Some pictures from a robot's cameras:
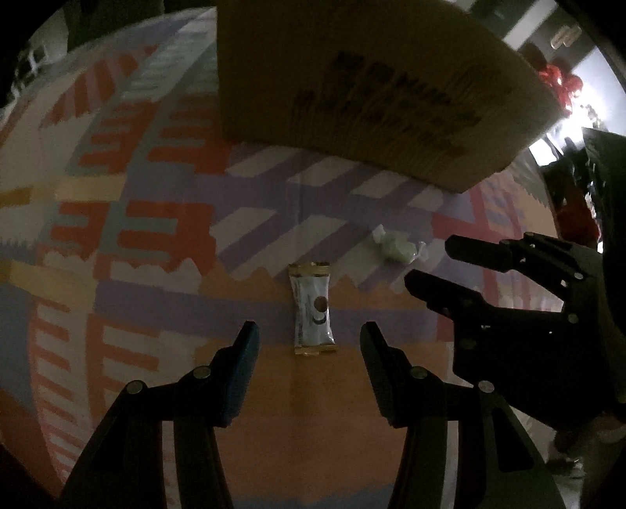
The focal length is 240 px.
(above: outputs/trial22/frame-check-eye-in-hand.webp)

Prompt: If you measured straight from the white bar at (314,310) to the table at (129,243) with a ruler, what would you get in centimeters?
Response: It comes to 13.7 cm.

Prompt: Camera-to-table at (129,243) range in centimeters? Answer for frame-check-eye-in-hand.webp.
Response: Depth: 13.5 cm.

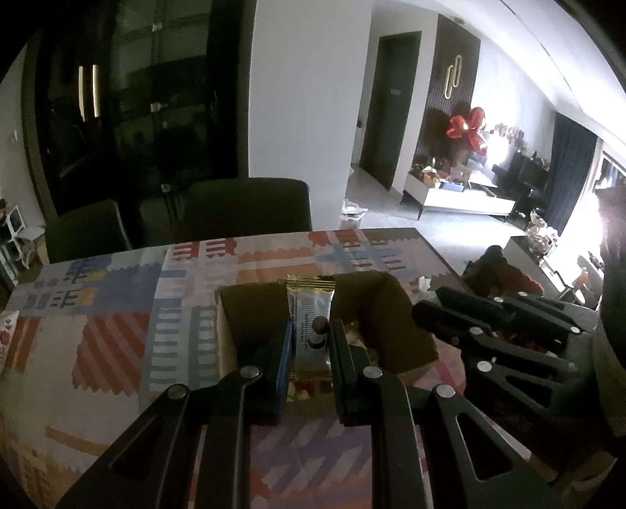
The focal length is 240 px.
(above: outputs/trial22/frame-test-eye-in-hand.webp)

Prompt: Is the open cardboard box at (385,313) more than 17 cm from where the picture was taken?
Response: Yes.

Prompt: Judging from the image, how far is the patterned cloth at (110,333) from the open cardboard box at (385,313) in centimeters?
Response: I get 51.8 cm.

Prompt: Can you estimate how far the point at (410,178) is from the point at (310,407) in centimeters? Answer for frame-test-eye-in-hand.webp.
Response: Around 257.7 cm, point to point.

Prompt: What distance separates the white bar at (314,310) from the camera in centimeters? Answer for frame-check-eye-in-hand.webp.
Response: That's 14.2 cm.

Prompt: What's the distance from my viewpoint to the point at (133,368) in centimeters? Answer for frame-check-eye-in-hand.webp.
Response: Close to 11.7 cm.

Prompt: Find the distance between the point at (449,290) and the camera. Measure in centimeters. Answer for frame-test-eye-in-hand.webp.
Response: I'd say 14.3 cm.

